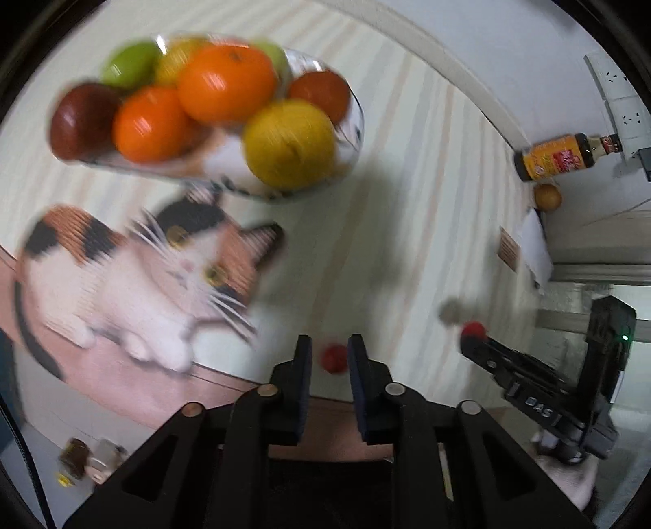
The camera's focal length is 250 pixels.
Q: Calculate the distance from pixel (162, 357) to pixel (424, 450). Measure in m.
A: About 0.188 meters apart.
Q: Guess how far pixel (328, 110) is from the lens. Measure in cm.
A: I'd say 15.0 centimeters.
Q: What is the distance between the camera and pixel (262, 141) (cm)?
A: Estimated at 12.6 centimeters.
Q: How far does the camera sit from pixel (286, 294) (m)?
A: It's about 0.194 meters away.
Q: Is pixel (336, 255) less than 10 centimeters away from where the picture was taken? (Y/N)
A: N
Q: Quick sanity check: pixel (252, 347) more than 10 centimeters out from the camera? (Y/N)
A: Y
